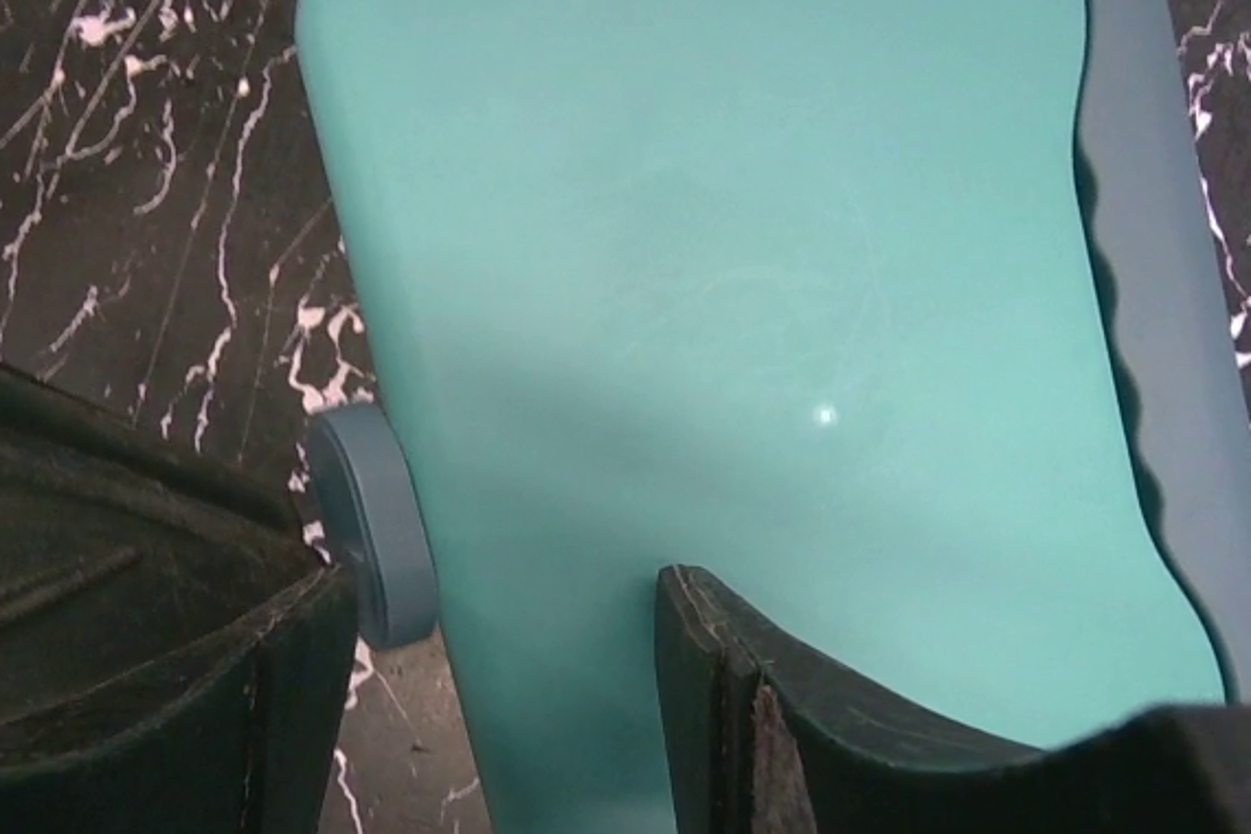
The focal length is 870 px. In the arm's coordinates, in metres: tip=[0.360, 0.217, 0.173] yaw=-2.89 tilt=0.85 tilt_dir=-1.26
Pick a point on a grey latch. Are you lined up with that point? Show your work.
Grey latch: at (361, 479)
Spot straight below the gripper: (505, 576)
Gap right in the image: about -0.026 m
Gap up in the image: about 0.017 m
Image right, in the arm's axes = (cos(yaw), sin(yaw)) = (cos(-2.89), sin(-2.89)) = (-0.969, -0.249)
Image up, in the arm's axes = (-sin(yaw), cos(yaw)) = (0.249, -0.969)
Move = gap right * image right + gap up * image up = -0.026 * (-0.969, -0.249) + 0.017 * (0.249, -0.969) = (0.029, -0.010) m
Goal = tip + move = (0.360, 0.217) + (0.029, -0.010) = (0.389, 0.207) m
Distance to move = sqrt(0.029^2 + (-0.010)^2) = 0.031 m
Lined up (within 0.02 m)? 0.031 >= 0.02, so no
